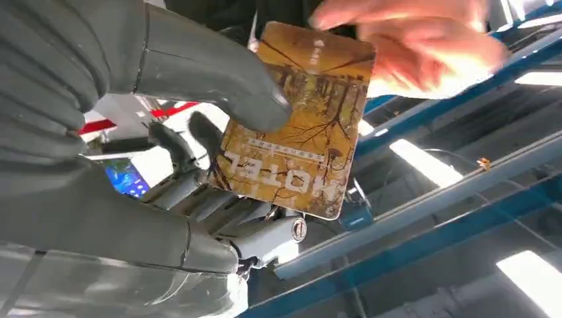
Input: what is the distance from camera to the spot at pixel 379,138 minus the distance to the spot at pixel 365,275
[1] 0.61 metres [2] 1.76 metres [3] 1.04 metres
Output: [2] 1.76 metres
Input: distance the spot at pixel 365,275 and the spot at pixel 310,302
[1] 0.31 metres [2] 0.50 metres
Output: [2] 0.50 metres
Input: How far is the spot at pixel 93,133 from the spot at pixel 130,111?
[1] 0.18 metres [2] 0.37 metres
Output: [1] 0.18 metres
